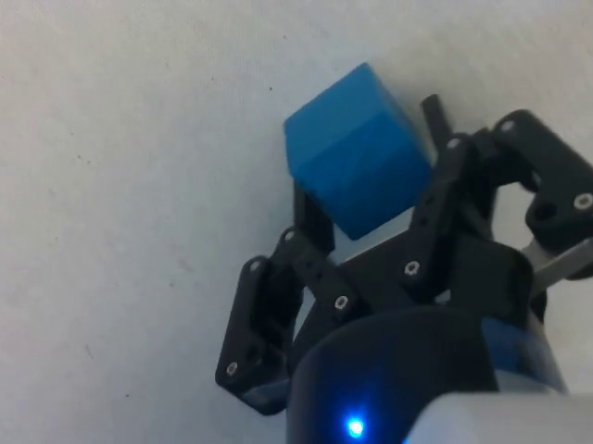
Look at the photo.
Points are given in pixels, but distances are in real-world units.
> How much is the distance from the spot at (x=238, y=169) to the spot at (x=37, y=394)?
23.1 cm
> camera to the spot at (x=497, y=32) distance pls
25.2 cm
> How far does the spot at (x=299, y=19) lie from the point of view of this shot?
24.4 cm
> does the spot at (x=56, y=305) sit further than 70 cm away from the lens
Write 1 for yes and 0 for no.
0
